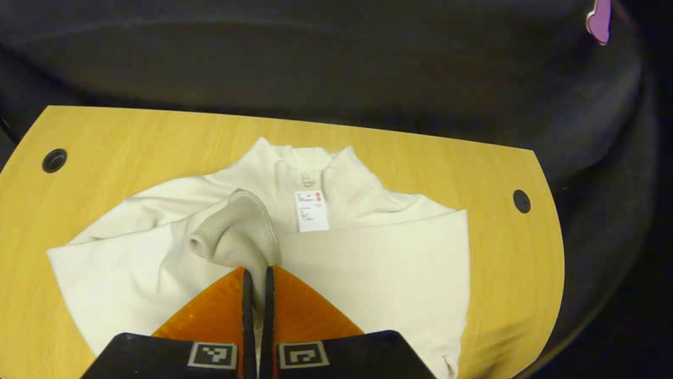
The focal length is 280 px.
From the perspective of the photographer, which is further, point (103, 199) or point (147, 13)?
point (103, 199)

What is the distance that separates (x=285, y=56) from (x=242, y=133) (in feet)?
0.554

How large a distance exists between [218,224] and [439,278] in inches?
10.80

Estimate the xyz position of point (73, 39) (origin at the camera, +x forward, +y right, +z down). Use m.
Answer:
(0.180, -0.340, -0.227)

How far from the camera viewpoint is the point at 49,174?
10.72 inches

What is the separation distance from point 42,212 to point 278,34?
47.1 cm

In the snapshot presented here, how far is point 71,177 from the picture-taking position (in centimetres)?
28.5

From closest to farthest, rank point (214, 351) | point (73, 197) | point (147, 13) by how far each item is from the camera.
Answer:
point (214, 351), point (147, 13), point (73, 197)

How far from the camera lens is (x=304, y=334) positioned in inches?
3.42

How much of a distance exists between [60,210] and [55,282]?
0.443 feet

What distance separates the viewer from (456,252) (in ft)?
1.086

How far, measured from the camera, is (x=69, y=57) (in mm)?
202

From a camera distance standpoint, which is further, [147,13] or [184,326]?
[147,13]

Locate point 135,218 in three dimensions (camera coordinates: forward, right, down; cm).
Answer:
(27.8, -25.1, 5.2)

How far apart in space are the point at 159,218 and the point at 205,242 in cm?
21.7

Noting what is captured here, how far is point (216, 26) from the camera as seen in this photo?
226 mm

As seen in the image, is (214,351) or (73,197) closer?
(214,351)

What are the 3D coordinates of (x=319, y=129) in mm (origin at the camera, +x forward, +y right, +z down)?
(423, -25, -108)

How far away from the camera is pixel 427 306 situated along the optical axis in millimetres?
282

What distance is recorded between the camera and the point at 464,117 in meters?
0.398

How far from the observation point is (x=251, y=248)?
0.145 m

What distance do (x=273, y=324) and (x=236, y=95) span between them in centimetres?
32.8

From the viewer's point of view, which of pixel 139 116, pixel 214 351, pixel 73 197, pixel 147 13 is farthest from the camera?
pixel 139 116
